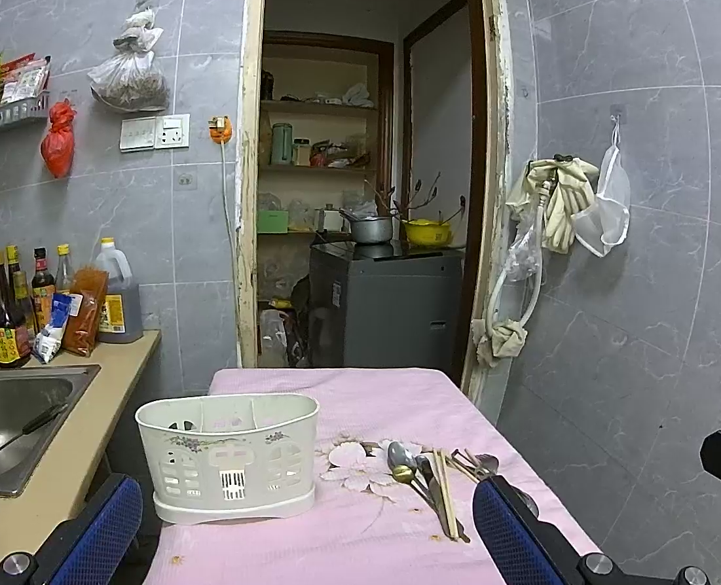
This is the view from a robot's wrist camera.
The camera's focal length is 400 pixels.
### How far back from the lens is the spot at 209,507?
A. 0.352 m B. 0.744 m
A.

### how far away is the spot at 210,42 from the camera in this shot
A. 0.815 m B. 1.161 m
A.

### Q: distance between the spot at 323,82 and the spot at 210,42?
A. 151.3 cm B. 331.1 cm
A.

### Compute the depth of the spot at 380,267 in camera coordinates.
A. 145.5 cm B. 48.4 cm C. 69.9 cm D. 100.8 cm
A.

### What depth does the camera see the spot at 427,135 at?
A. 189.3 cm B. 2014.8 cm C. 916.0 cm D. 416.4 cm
A.

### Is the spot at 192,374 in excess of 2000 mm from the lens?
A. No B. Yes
A.

